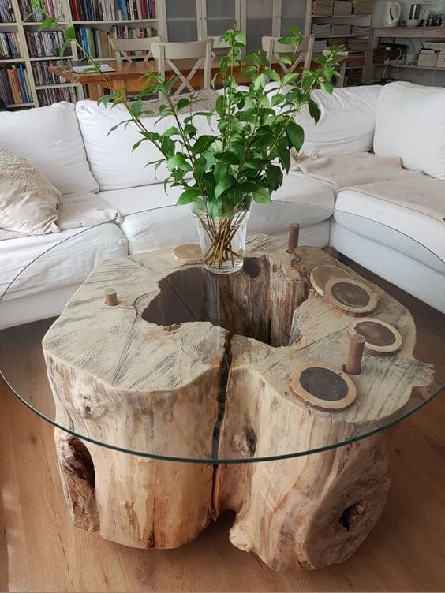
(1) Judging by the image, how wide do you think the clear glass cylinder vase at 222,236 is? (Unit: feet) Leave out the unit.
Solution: 0.4
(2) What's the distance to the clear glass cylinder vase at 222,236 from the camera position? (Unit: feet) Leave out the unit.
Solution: 5.3
